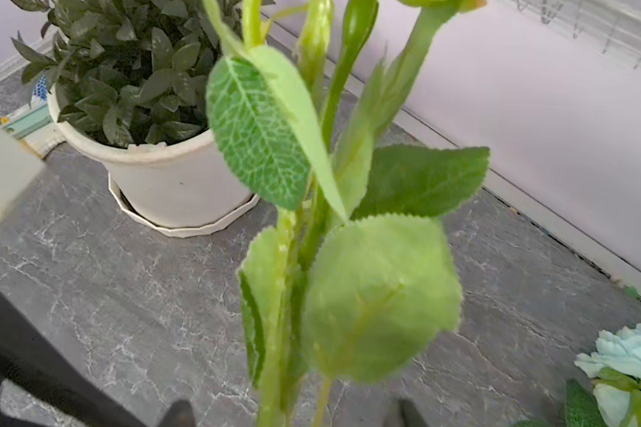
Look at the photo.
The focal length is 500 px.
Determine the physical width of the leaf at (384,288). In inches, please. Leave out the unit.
1.5

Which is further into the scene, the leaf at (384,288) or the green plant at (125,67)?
green plant

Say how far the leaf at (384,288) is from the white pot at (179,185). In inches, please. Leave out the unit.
11.4

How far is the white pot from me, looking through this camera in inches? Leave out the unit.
15.1

